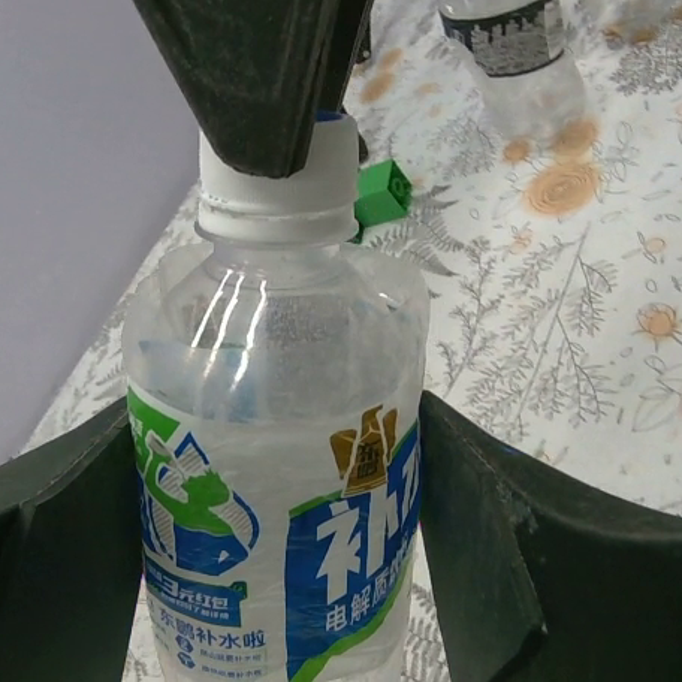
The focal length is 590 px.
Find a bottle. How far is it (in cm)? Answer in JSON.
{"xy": [272, 337], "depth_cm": 10.3}
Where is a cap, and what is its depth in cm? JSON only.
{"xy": [307, 207], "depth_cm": 10.4}
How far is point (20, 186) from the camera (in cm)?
61.6
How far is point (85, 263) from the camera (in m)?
0.672
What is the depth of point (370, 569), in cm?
11.5
